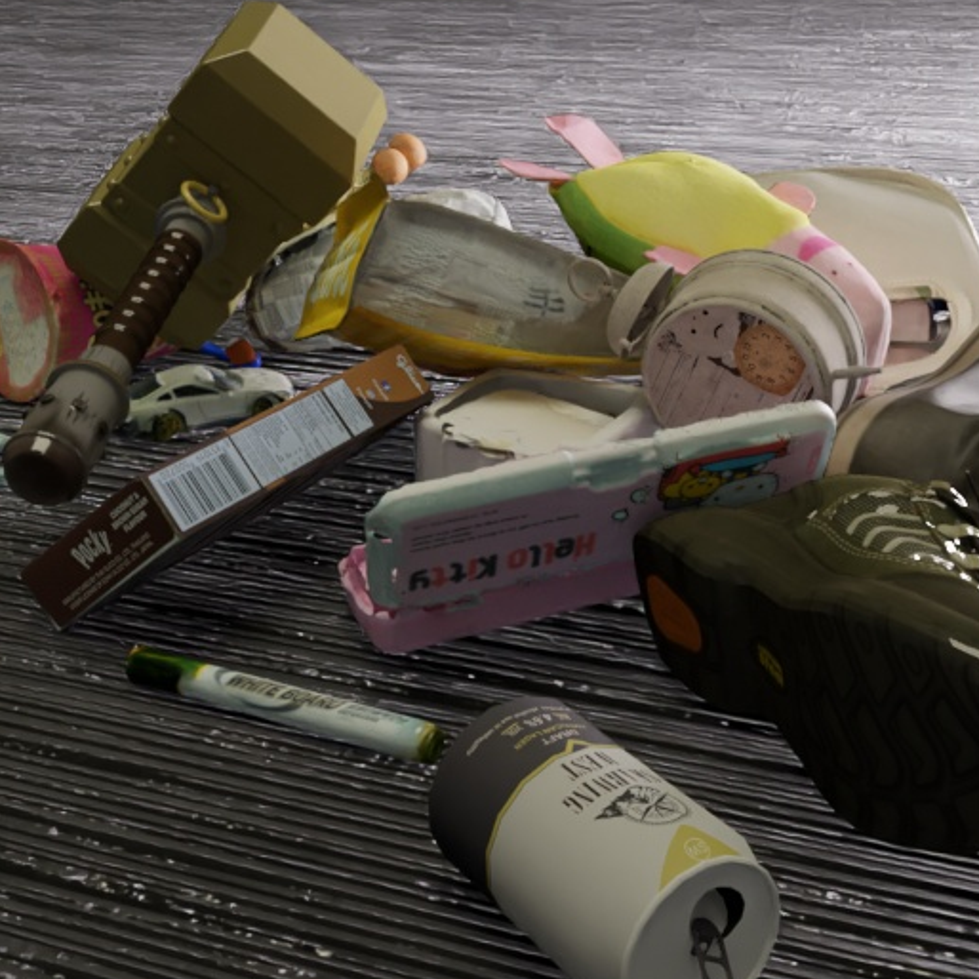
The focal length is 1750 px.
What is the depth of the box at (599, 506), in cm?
74.5
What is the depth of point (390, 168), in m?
1.066
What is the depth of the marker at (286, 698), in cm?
68.8
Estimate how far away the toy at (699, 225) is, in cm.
95.2
